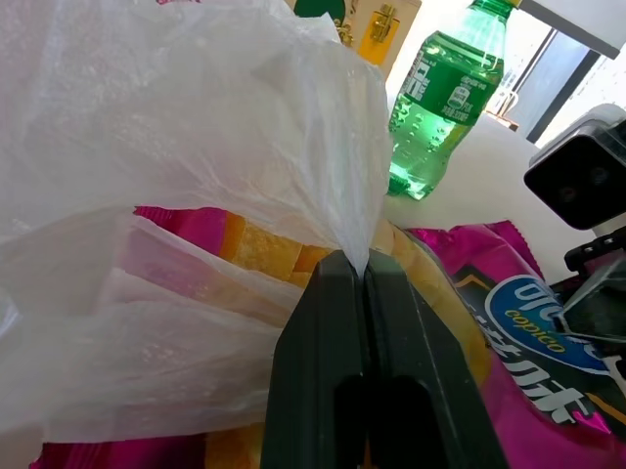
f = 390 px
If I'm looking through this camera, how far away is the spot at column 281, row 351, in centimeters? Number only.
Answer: 6.7
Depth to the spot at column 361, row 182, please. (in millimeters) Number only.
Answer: 95
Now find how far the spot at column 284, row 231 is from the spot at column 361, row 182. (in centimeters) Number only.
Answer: 2.3
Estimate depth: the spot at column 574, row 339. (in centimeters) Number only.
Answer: 15.7
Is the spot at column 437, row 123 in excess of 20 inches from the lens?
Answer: Nope.
